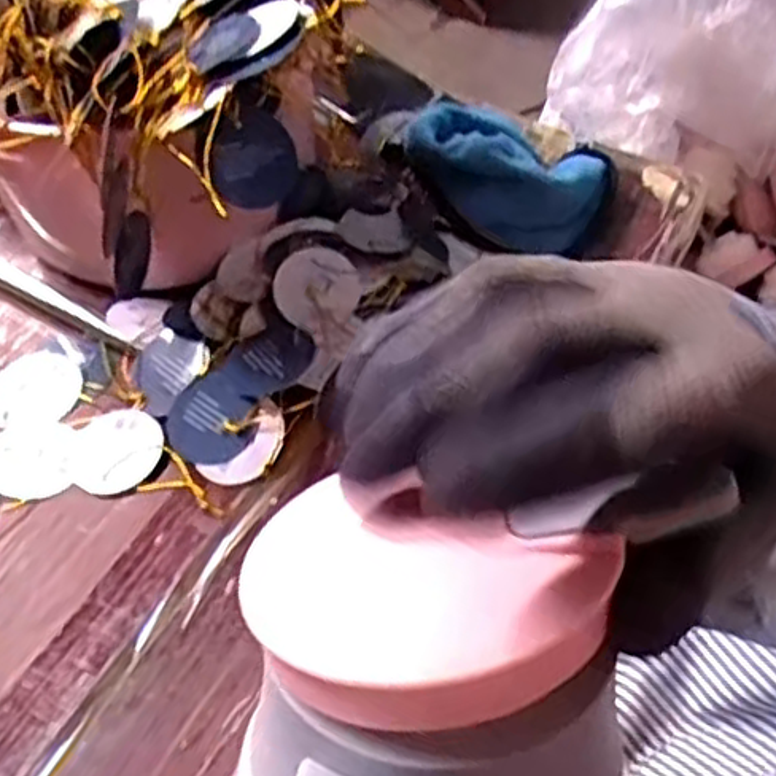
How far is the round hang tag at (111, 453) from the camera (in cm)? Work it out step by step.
Endpoints: (70, 454), (163, 454)
Real size ≈ 5.2 cm
Size in the image = 163 − 70 = 93 px
Focal length ≈ 960 px
Depth = focal length × real size / size in the image = 960 × 5.2 / 93 = 53.7 cm
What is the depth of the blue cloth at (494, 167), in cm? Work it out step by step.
Endpoints: (402, 134), (600, 216)
Real size ≈ 14.4 cm
Size in the image = √((600 − 402)² + (216 − 134)²) = 214 px
Depth = focal length × real size / size in the image = 960 × 14.4 / 214 = 64.6 cm
